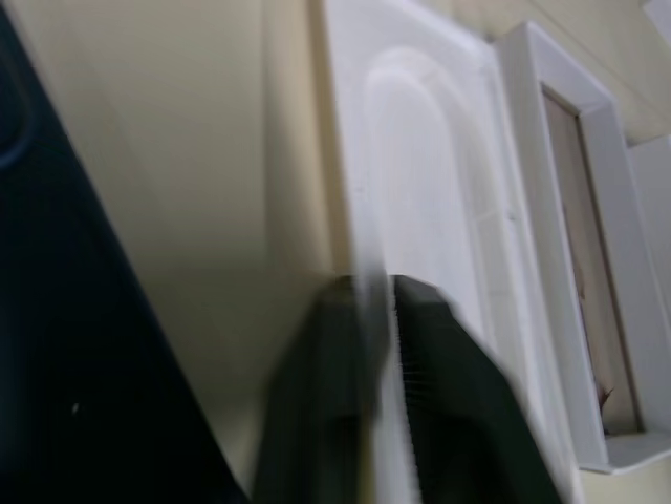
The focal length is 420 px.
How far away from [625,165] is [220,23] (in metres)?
0.24

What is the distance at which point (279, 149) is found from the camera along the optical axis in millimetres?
103

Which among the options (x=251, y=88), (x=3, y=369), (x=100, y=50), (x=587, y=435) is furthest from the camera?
(x=587, y=435)

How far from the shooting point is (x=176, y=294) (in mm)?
81

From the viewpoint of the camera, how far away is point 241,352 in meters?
0.09

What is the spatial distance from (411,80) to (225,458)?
0.416 ft

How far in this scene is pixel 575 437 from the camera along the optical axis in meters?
0.15

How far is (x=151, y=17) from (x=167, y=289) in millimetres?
61

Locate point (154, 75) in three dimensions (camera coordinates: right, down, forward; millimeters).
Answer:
(-39, -39, 88)

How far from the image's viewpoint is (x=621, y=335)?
21.9cm

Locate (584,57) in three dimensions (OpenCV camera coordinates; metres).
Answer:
(0.171, -0.135, 0.277)

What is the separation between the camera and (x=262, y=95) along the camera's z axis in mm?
104

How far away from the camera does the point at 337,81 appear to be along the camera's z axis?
0.11 metres

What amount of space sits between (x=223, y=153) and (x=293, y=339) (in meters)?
0.04

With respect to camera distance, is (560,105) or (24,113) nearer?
(24,113)

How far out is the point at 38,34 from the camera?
7.6 centimetres

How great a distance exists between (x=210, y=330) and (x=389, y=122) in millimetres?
85

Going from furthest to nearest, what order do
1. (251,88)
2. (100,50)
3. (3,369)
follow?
(251,88) → (100,50) → (3,369)

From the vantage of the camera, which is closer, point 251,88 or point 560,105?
point 251,88

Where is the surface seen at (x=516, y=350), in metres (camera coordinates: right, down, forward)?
(0.062, 0.032, 0.139)

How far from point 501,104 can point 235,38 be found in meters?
0.11

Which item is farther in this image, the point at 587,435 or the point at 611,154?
the point at 611,154

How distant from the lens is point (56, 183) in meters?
0.07
